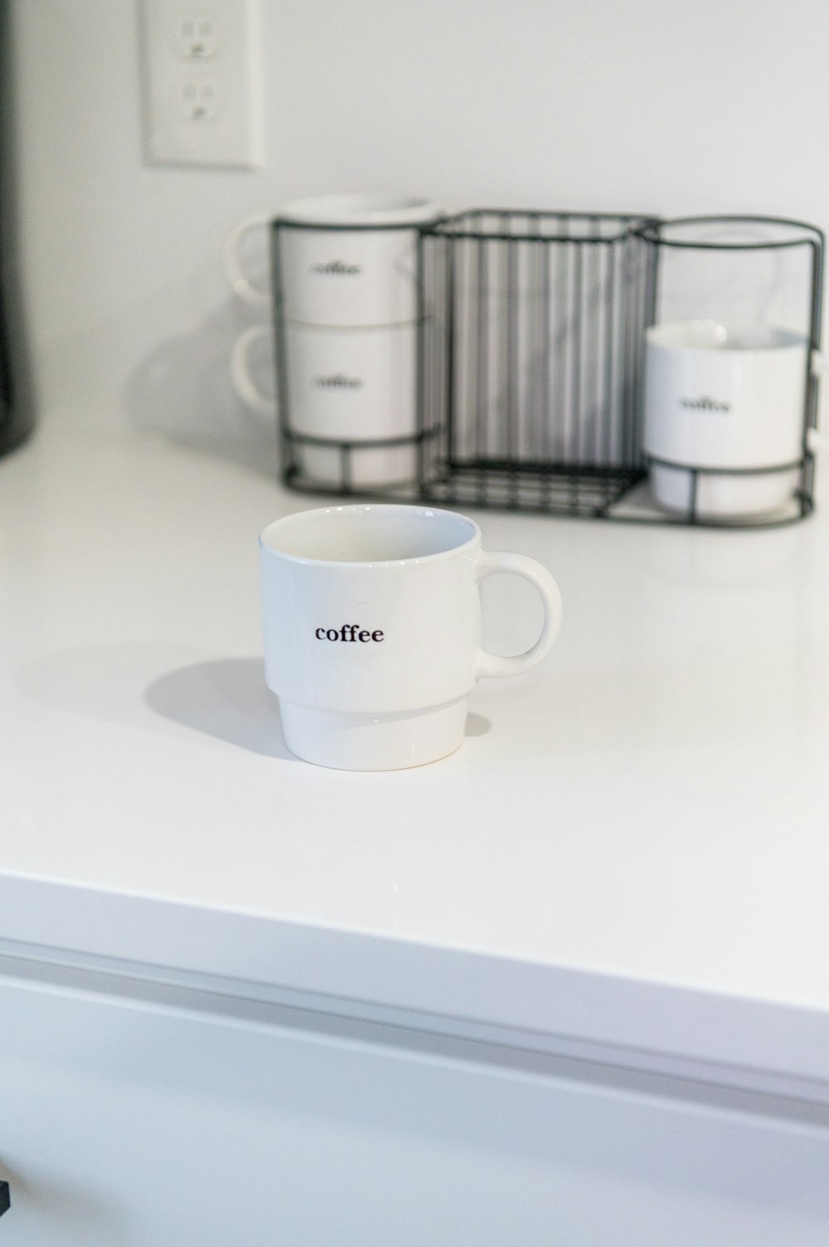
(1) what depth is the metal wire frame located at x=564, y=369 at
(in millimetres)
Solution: Approximately 1267 millimetres.
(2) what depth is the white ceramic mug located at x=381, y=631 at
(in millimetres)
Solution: Approximately 797 millimetres.
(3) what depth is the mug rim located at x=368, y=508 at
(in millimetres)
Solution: Approximately 873 millimetres.
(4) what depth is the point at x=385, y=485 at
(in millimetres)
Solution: Approximately 1216 millimetres.
